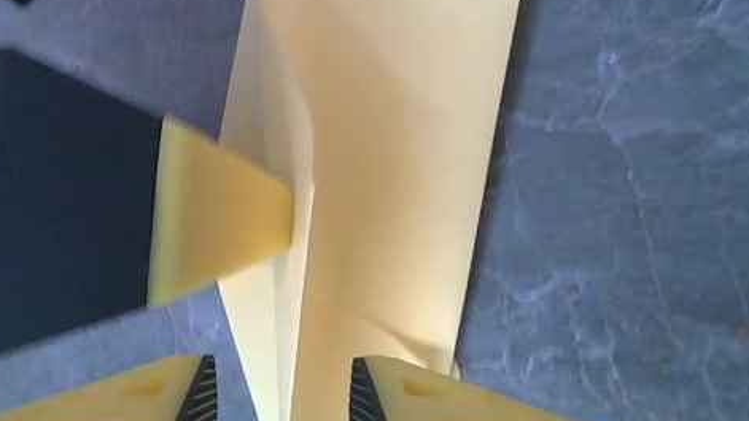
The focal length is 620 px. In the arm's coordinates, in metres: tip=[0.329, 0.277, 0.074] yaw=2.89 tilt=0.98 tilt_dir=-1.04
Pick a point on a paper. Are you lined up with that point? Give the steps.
Paper: pixel (374, 43)
Where the gripper would land if lowered straight down: (475, 346)
Gap right in the picture: about -0.022 m
Gap up in the picture: about 0.073 m
Picture right, in the arm's axes = (cos(yaw), sin(yaw)) = (cos(2.89), sin(2.89)) = (-0.969, 0.249)
Picture up, in the arm's axes = (-sin(yaw), cos(yaw)) = (-0.249, -0.969)
Move = gap right * picture right + gap up * picture up = -0.022 * (-0.969, 0.249) + 0.073 * (-0.249, -0.969) = (0.003, -0.076) m
New position = tip + move = (0.329, 0.277) + (0.003, -0.076) = (0.332, 0.201) m
Distance to move = sqrt(0.003^2 + (-0.076)^2) = 0.076 m
Lined up (within 0.02 m)? 0.076 >= 0.02, so no
